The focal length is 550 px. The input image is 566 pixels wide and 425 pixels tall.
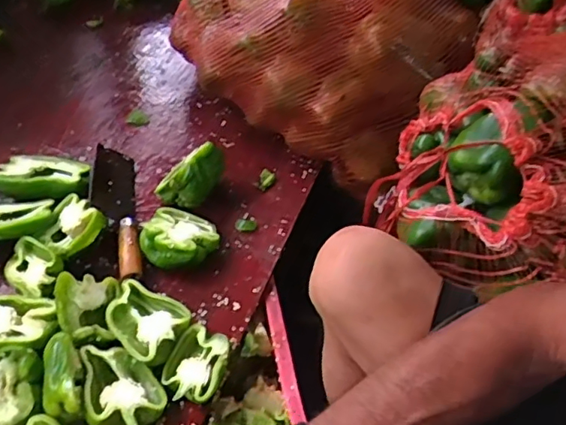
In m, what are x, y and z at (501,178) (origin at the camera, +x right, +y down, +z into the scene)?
(0.209, -0.033, 0.529)

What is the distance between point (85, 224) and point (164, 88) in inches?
12.28

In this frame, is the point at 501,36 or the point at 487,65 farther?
the point at 501,36

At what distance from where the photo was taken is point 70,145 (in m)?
0.812

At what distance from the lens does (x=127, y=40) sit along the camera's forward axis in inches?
38.28

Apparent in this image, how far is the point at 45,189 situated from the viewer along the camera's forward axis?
71.8 cm

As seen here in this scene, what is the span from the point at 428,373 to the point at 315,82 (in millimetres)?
457

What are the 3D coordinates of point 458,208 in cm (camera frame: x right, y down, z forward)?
(17.2, -0.4, 54.0)

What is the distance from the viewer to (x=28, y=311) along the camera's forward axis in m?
0.613

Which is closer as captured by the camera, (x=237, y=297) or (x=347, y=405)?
(x=347, y=405)

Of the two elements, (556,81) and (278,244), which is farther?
(278,244)

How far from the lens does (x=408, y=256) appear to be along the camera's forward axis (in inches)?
18.36

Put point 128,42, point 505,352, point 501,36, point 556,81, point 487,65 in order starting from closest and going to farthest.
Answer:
point 505,352
point 556,81
point 487,65
point 501,36
point 128,42

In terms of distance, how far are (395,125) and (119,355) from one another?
1.459ft

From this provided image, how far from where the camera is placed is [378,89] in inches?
28.72

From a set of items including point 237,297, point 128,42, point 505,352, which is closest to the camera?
point 505,352

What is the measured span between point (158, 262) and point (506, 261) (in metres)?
0.402

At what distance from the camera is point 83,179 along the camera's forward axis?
728 mm

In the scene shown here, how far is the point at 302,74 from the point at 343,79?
0.054 metres

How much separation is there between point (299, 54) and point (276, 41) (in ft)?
0.116

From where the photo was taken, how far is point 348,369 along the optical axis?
0.534 meters

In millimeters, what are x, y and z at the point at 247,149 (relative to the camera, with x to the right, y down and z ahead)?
(-54, -95, 834)

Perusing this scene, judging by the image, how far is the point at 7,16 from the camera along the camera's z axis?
935 mm
